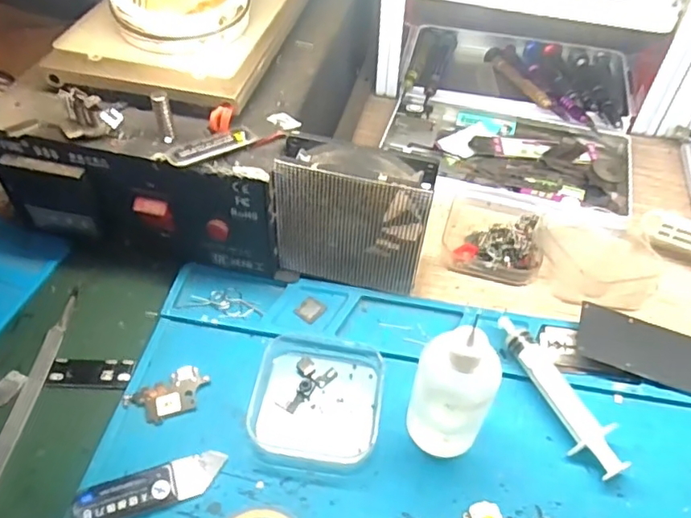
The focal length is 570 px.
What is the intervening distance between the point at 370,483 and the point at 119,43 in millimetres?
263

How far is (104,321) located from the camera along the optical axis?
1.067 ft

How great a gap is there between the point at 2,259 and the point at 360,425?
238mm

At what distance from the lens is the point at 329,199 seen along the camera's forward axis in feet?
0.957

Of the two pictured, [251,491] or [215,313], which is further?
[215,313]

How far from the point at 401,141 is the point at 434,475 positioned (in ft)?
0.812

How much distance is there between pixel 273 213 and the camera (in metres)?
0.306

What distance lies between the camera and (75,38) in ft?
1.039

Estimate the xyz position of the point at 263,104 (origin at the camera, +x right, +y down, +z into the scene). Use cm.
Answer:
(-4.5, -8.5, 31.6)

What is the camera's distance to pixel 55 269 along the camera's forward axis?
1.145ft

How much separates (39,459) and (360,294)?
0.182 metres

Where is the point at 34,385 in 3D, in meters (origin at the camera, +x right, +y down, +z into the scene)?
(-0.161, 0.066, 0.298)

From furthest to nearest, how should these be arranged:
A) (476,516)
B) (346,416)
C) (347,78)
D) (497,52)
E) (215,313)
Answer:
(497,52) → (347,78) → (215,313) → (346,416) → (476,516)

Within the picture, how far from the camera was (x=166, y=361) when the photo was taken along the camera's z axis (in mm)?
308

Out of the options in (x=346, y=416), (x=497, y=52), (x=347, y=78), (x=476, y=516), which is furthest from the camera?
(x=497, y=52)

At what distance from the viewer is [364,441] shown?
0.923ft

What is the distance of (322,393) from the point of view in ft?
0.970

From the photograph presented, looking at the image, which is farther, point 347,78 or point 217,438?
point 347,78

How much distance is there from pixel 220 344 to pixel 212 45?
16.2 cm

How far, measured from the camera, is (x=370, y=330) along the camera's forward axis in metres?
0.325

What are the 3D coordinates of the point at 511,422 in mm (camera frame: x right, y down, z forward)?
(84, 83, 289)

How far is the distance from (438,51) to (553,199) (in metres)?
0.180

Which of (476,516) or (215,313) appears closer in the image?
(476,516)
